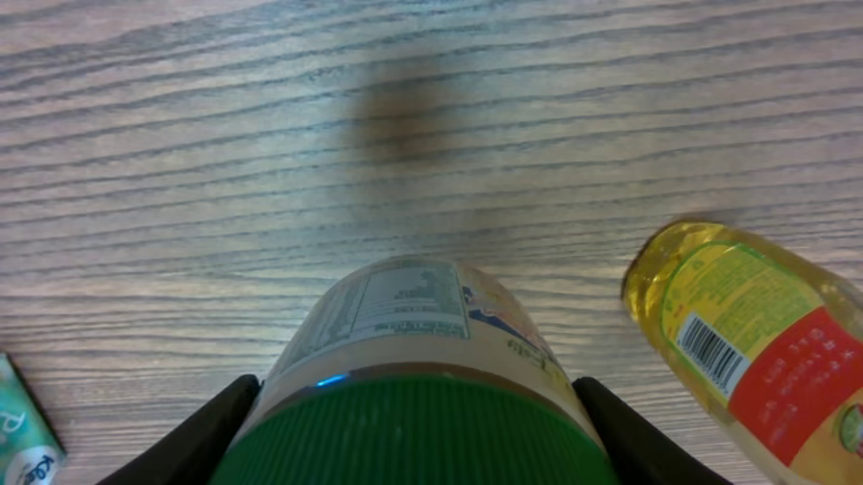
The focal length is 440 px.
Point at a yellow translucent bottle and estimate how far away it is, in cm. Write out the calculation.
Position in the image: (747, 315)
Edge pixels: (706, 408), (843, 280)
Apparent size = √((843 − 706)² + (408 − 280)²) = 187 px
Physical size ≈ 6.1 cm
Depth = focal length × physical size / apparent size = 440 × 6.1 / 187 = 14.4 cm
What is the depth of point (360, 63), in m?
0.169
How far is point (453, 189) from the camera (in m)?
0.190
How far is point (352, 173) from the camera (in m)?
0.185
